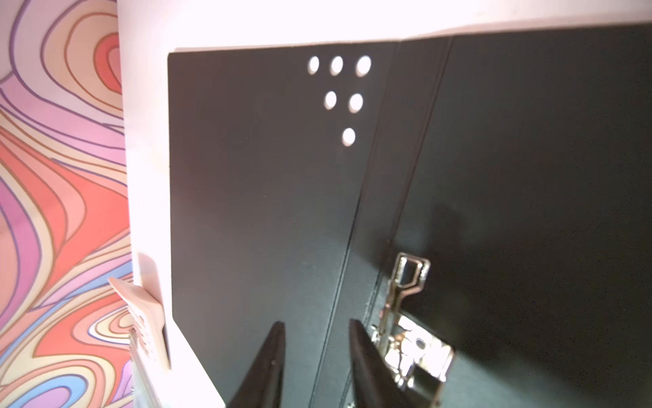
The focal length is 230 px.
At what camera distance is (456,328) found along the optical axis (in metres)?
0.089

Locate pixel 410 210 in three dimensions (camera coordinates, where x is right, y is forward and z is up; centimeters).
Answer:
(4.1, 9.9, -0.3)

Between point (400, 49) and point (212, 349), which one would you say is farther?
point (212, 349)

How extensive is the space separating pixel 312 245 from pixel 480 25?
0.377 ft

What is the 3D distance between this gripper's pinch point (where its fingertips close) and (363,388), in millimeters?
27

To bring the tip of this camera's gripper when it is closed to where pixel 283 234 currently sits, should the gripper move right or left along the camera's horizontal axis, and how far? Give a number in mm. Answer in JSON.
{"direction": "left", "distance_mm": 20}

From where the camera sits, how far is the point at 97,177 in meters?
0.422

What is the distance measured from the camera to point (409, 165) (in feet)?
0.320

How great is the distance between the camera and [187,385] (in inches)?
12.48

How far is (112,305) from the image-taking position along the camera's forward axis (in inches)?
19.74

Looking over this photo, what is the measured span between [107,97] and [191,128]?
316 mm

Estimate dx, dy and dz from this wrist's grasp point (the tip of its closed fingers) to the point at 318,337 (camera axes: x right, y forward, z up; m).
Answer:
(0.003, 0.045, -0.026)

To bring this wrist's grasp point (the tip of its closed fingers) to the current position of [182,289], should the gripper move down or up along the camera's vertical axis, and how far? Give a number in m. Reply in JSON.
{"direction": "down", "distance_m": 0.050}

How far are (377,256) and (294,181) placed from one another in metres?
0.065

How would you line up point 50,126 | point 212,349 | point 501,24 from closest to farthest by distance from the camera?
1. point 501,24
2. point 212,349
3. point 50,126

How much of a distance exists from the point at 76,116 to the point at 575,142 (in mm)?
579

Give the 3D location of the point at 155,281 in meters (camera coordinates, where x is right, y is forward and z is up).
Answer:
(-0.250, 0.359, -0.114)

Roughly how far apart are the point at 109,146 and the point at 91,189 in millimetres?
82

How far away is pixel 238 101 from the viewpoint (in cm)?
17.1

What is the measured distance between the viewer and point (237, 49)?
16.5 centimetres

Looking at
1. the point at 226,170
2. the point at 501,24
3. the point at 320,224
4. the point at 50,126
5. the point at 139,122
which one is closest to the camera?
the point at 501,24

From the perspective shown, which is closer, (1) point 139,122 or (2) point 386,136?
(2) point 386,136

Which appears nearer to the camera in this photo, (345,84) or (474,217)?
(474,217)

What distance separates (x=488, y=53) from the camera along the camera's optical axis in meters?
0.077

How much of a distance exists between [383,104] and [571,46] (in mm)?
56

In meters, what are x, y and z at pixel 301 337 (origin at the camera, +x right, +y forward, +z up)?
(-0.009, 0.150, -0.082)

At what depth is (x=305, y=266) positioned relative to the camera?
0.142m
